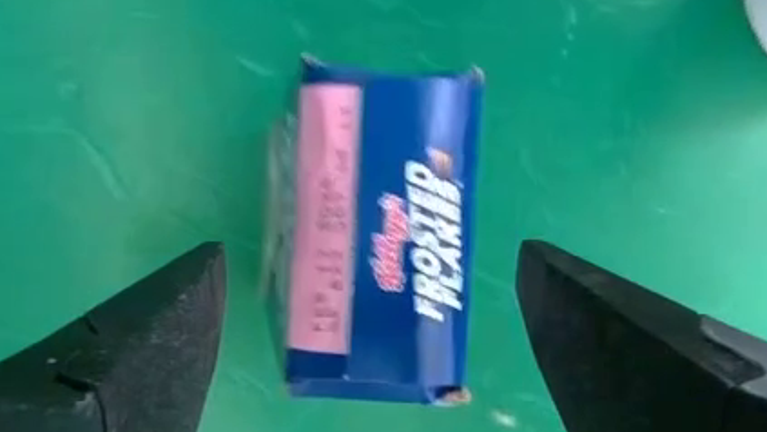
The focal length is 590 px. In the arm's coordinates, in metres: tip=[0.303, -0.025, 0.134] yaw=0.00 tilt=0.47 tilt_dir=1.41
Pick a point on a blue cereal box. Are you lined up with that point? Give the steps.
Blue cereal box: pixel (378, 229)
Where the gripper would land: (378, 272)
Offset right in the image ≈ 0.000 m
Offset up in the image ≈ 0.009 m
Image right, in the arm's axes = (cos(yaw), sin(yaw)) = (cos(0.00), sin(0.00)) = (1.000, 0.000)
Image up, in the arm's axes = (-sin(yaw), cos(yaw)) = (0.000, 1.000)
Move = offset right × image right + offset up × image up = 0.000 × (1.000, 0.000) + 0.009 × (0.000, 1.000) = (0.000, 0.009) m
Goal = tip + move = (0.303, -0.025) + (0.000, 0.009) = (0.303, -0.016) m
Length of the move = √(0.000² + 0.009²) = 0.009 m
Lined up (within 0.02 m)? 0.009 < 0.02, so yes
